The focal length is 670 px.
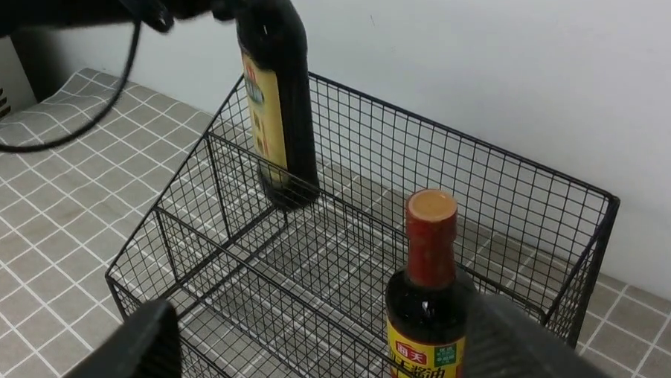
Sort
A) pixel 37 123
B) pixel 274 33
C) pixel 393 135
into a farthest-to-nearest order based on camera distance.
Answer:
1. pixel 37 123
2. pixel 393 135
3. pixel 274 33

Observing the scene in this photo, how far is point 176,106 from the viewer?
1.118m

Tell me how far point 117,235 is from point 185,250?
10.8 centimetres

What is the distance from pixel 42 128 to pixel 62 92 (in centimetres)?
11.2

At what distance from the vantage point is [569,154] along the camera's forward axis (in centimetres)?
69.4

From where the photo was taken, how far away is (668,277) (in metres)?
0.713

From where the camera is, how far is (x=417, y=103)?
2.563 feet

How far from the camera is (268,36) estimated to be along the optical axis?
1.779 ft

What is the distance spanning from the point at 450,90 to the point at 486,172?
0.104m

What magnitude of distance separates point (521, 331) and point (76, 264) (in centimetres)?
83.3

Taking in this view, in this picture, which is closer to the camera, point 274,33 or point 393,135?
point 274,33

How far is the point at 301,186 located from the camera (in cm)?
64.9

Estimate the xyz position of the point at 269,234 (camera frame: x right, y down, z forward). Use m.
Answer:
(-0.083, 0.058, 0.851)

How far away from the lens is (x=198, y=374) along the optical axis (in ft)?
2.314

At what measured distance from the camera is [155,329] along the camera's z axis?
0.101 m

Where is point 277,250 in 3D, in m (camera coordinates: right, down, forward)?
(-0.072, 0.075, 0.826)

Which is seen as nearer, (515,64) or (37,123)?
(515,64)

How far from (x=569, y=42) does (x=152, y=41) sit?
27.09 inches

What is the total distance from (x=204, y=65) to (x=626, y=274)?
64.3cm

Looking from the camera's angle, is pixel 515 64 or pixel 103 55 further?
pixel 103 55

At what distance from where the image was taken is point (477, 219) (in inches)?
32.54

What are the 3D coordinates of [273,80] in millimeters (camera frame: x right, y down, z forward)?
(-53, -92, 571)

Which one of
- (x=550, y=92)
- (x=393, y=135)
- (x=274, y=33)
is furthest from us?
(x=393, y=135)
